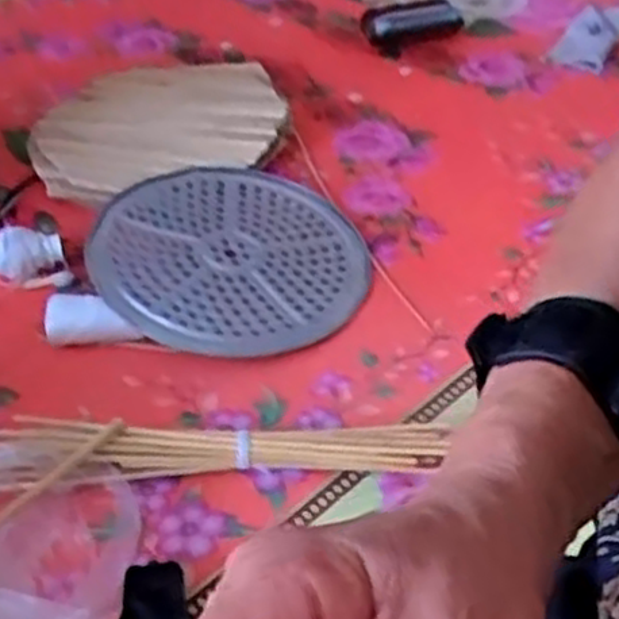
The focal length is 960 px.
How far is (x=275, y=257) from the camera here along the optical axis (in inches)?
44.86

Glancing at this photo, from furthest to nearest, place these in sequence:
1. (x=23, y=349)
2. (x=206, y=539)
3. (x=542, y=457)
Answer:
(x=23, y=349) → (x=206, y=539) → (x=542, y=457)

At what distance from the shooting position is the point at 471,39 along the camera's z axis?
171.8 centimetres

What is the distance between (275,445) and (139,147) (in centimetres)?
54.9

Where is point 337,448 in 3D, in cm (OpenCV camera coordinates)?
(2.6, 12.8, 88.5)

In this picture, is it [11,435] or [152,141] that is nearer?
[11,435]

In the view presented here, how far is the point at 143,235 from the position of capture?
1.131m

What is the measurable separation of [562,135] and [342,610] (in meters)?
1.283

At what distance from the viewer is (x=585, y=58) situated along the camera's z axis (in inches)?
61.89

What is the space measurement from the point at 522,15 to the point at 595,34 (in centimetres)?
21.1

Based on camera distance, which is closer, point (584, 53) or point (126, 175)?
point (126, 175)

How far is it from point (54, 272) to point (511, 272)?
54.6cm

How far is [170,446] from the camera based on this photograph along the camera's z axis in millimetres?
889

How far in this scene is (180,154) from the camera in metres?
1.258

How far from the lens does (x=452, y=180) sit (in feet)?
4.384

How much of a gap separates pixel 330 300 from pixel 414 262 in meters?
0.148

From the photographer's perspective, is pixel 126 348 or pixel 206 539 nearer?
pixel 206 539

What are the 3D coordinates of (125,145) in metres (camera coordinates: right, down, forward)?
(-0.242, -0.214, 1.273)

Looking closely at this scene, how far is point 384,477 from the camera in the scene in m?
0.890

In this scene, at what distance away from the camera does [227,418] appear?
96.6 cm

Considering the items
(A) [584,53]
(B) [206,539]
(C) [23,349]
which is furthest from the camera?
(A) [584,53]

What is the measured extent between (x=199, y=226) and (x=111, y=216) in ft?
0.344

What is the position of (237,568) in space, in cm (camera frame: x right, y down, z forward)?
(-1.6, 5.7, 21.0)
